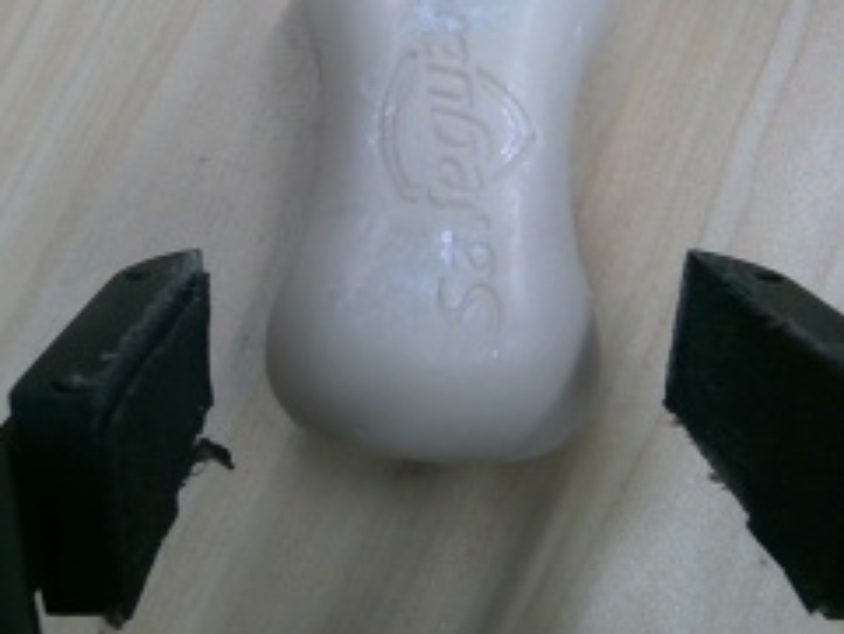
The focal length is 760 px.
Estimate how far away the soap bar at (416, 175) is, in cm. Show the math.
Actual span ≈ 3.9 cm
Opposite edges: (312, 171), (571, 182)
Span in pixels = √((571 − 312)² + (182 − 171)²) = 259 px
Depth = focal length × actual span ÷ span in pixels = 760 × 3.9 ÷ 259 = 11.4 cm
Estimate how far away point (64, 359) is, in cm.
7.2
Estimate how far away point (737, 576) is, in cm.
12.6
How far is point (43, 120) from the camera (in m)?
0.149
